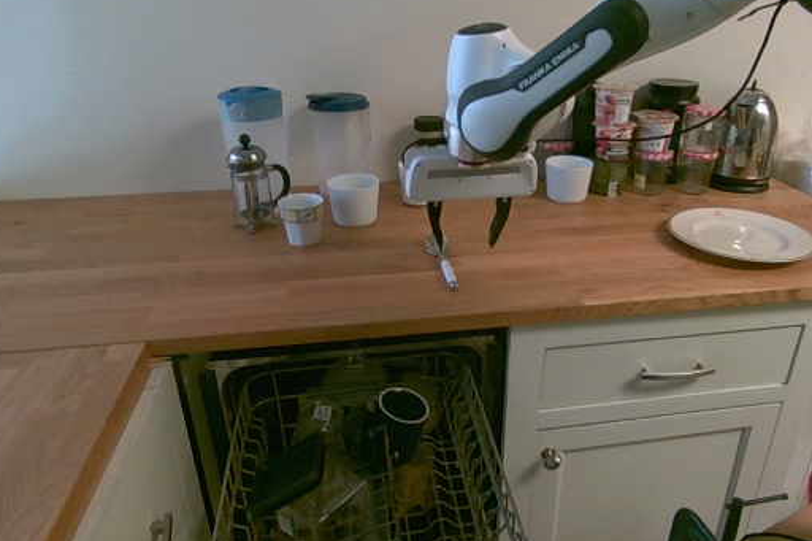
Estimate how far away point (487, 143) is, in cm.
76.1
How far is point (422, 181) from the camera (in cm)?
94.6
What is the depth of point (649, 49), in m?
0.66
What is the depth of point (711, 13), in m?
0.63
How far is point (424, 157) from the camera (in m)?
0.93
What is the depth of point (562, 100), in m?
0.70
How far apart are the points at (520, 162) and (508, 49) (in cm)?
17.8
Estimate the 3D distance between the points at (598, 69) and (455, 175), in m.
0.32
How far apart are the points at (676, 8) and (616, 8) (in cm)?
5.8
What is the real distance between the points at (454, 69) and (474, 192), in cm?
19.8
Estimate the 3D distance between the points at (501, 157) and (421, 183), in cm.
20.2
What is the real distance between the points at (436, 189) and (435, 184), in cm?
0.9
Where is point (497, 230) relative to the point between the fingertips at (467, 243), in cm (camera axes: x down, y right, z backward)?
-2.0, 4.7, 2.1
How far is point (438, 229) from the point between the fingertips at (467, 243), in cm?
6.4
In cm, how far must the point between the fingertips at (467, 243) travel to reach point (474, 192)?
10.8
